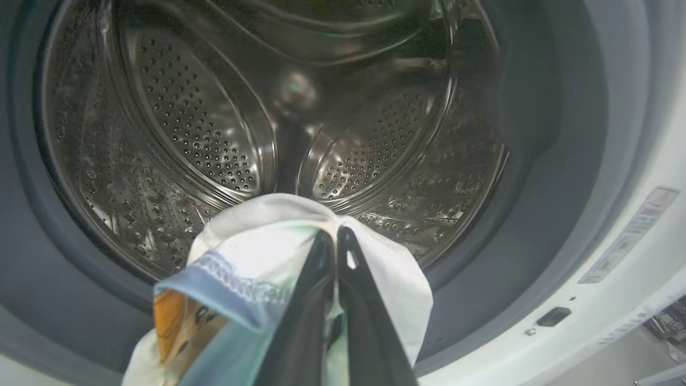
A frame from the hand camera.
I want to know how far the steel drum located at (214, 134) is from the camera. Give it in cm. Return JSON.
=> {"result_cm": 45.2}
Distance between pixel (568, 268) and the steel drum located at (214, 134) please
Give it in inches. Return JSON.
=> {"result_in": 19.1}
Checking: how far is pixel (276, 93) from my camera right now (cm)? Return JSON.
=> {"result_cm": 41.1}
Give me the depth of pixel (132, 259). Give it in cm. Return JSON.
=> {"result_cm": 20.8}
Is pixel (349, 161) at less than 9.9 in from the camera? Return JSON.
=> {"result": false}
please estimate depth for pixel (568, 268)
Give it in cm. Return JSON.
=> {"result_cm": 16.0}
